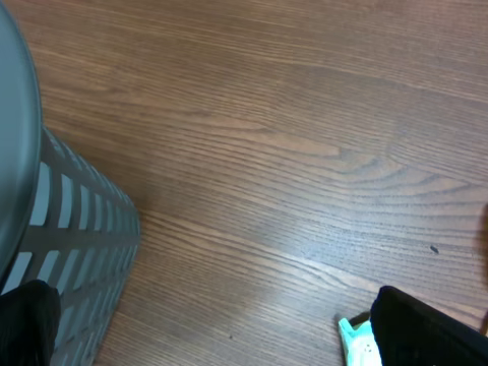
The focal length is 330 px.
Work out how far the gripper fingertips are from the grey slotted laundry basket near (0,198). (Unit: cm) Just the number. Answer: 6.2
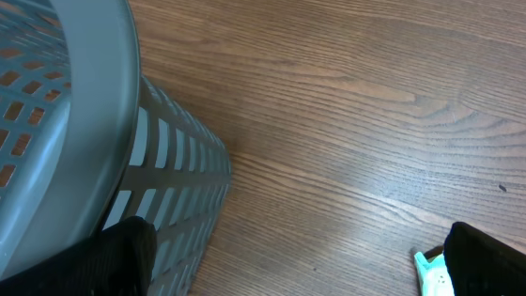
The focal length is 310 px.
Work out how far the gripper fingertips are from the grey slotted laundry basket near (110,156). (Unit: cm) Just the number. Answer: 5.8
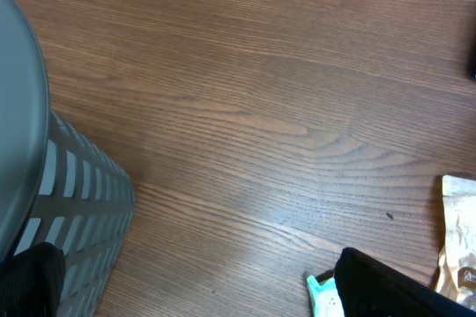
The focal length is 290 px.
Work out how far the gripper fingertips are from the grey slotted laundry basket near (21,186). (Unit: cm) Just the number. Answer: 5.8
